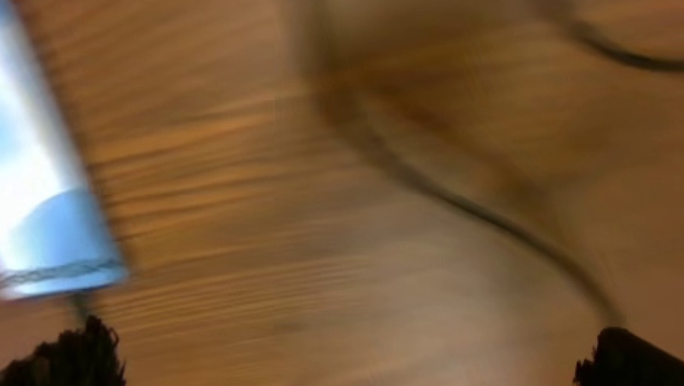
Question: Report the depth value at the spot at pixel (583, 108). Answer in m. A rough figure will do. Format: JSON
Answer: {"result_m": 0.20}

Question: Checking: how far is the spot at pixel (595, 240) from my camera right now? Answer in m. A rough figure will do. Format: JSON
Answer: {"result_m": 0.23}

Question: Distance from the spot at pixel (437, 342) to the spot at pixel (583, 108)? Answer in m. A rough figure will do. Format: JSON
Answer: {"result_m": 0.14}

